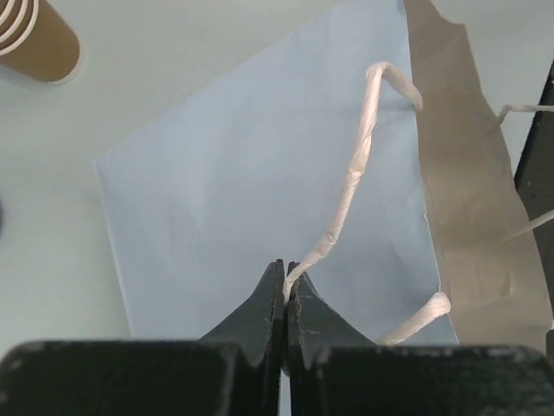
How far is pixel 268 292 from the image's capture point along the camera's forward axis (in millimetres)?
112

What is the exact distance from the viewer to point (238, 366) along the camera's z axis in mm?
39

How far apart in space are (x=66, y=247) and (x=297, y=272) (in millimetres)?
365

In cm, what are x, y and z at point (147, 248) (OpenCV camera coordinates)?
(-8.9, 2.8, 27.9)

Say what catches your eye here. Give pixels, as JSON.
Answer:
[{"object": "blue panel", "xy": [256, 182]}]

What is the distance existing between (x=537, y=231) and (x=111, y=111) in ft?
1.45

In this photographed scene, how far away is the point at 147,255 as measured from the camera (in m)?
0.28

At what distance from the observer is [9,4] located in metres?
0.33

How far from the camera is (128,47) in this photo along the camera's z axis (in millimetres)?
438

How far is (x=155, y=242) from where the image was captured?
27.7 centimetres

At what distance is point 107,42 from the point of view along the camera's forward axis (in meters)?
0.44

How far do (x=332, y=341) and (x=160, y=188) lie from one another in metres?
0.23

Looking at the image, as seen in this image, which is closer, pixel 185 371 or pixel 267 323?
pixel 185 371

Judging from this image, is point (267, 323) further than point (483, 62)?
No

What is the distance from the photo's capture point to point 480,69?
15.57 inches

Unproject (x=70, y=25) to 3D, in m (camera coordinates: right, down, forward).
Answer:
(-0.224, -0.198, 0.450)

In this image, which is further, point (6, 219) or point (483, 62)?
point (6, 219)

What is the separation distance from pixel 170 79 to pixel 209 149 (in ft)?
0.63
